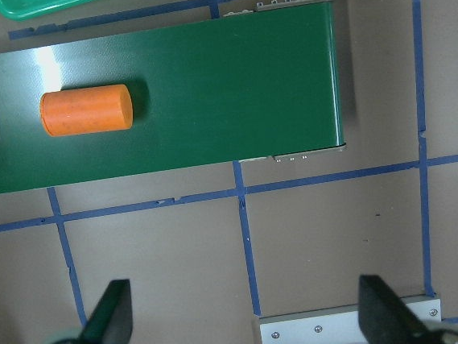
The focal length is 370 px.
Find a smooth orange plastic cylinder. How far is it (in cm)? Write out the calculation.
Pixel: (101, 108)
Edge pixels: (41, 115), (131, 105)
Size in the image = sqrt((131 - 41)^2 + (115 - 105)^2) = 91 px
Actual size ≈ 8.8 cm
Depth = focal length * actual size / size in the image = 370 * 8.8 / 91 = 35.8 cm
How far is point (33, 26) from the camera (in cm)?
44.8
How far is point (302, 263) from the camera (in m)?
0.510
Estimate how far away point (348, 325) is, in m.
0.519
